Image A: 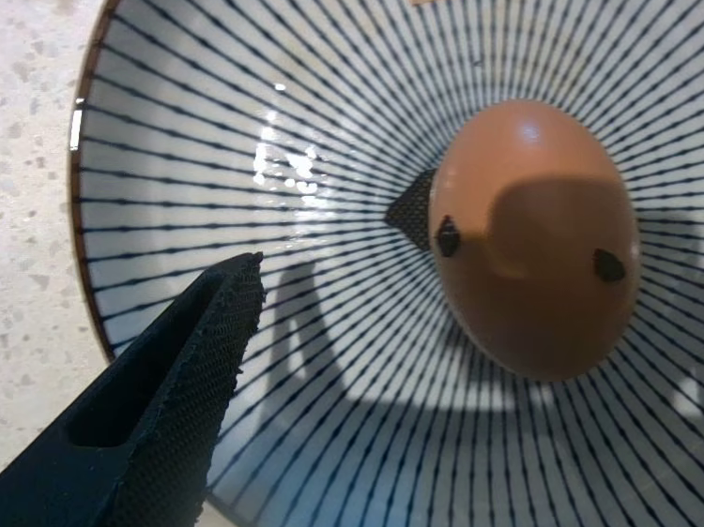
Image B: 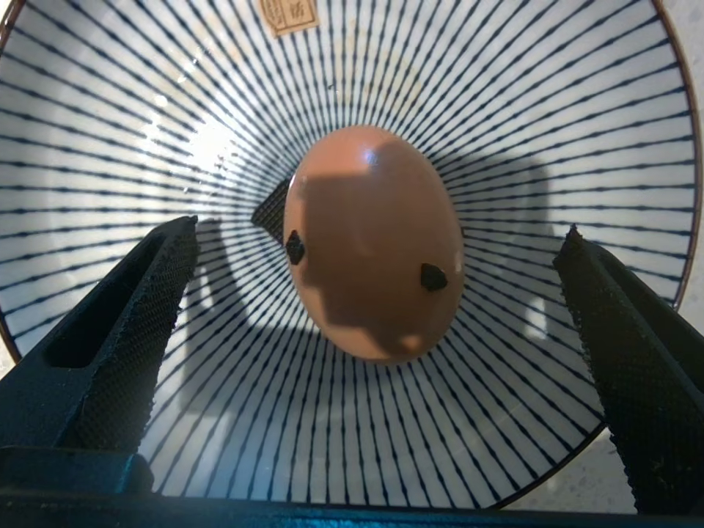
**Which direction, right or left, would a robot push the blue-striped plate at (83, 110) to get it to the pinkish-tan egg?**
right

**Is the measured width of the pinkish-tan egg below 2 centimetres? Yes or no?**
no

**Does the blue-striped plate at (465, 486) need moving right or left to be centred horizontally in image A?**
left

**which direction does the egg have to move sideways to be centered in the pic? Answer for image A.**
left

